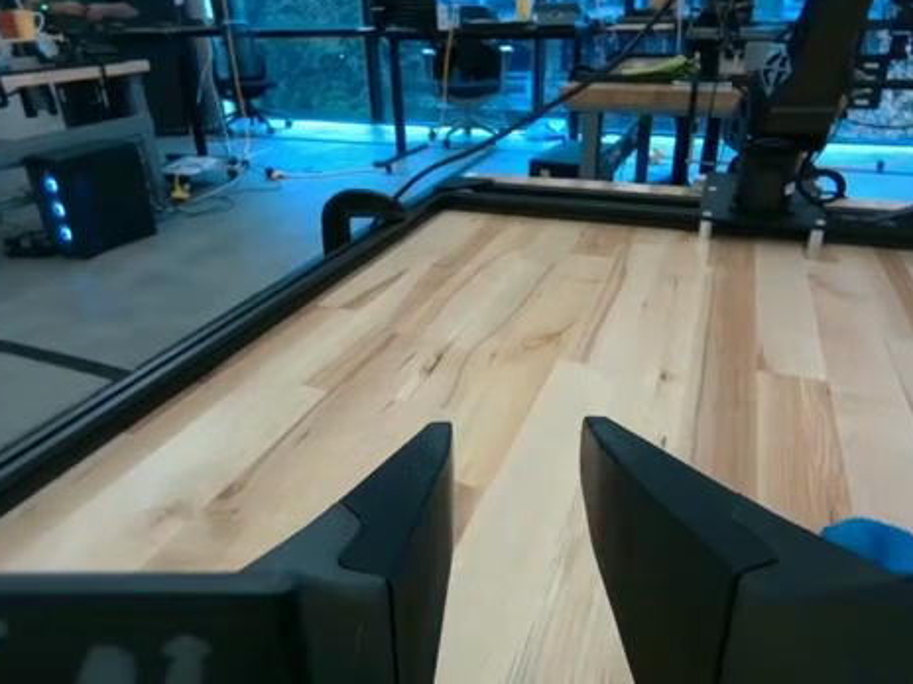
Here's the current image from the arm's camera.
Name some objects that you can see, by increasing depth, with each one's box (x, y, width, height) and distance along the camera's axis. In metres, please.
wooden workbench: [567, 83, 175, 33]; 1.797 m
black computer tower: [24, 142, 131, 117]; 2.898 m
black office chair: [423, 37, 89, 110]; 4.430 m
black office chair: [213, 24, 80, 110]; 4.833 m

